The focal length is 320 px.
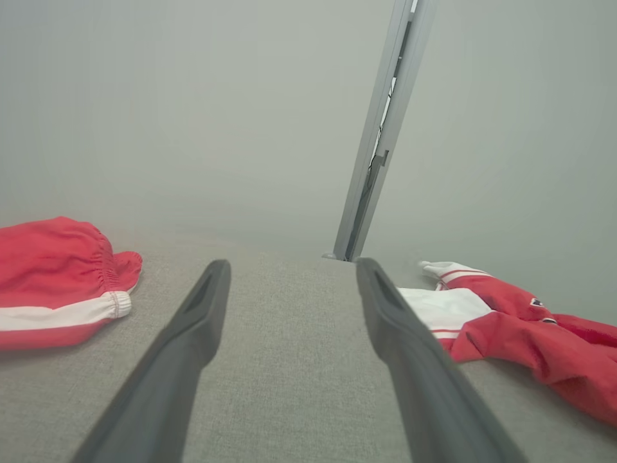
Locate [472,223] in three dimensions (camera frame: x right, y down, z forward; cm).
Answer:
(36.3, -1.8, 71.4)

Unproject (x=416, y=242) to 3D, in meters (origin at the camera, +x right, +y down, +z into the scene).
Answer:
(0.249, 0.026, 0.739)

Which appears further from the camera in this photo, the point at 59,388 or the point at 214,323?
the point at 59,388

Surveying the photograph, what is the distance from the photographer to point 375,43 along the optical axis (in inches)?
22.77

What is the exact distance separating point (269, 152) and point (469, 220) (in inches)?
18.16

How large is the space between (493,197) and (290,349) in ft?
2.02

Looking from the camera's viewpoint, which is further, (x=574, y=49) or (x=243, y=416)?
(x=574, y=49)

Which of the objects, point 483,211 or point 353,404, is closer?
point 353,404

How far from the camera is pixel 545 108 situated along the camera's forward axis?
615mm

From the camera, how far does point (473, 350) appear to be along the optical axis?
0.943 feet

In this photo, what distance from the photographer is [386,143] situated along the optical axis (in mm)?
655

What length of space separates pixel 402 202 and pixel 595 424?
0.51 metres

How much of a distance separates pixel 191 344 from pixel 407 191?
674 mm

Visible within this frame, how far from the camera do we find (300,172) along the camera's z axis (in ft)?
2.21

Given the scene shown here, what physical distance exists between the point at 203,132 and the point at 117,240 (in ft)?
1.10

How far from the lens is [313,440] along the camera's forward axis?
19.5cm

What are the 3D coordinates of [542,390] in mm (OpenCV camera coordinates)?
(204, 138, 269)

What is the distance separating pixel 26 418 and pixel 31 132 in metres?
0.72

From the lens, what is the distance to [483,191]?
0.68 meters

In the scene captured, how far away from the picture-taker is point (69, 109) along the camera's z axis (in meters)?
0.63

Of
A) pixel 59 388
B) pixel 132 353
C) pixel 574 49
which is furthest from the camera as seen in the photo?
pixel 574 49

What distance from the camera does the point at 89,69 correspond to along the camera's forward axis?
0.60 meters

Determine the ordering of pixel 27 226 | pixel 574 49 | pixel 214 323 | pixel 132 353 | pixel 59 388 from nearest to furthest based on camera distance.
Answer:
pixel 214 323 → pixel 59 388 → pixel 132 353 → pixel 27 226 → pixel 574 49
